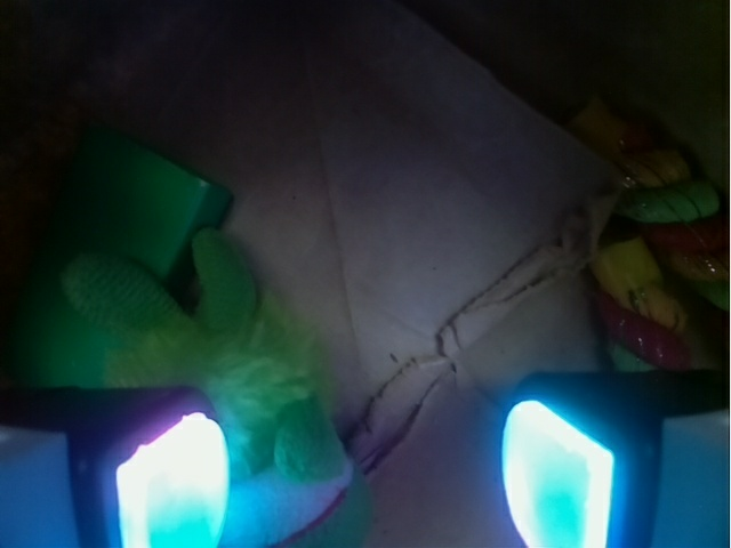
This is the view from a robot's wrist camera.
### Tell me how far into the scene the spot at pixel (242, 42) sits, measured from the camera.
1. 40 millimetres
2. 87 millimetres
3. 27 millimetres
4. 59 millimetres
2

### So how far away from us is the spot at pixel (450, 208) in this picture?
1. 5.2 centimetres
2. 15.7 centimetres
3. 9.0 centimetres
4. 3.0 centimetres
3

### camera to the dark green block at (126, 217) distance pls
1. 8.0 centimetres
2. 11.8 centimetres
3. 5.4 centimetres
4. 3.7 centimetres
1

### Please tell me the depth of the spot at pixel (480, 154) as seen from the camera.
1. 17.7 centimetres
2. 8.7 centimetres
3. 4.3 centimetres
2

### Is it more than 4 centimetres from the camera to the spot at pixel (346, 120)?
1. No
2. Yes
2

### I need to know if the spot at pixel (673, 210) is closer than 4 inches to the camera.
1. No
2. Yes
2

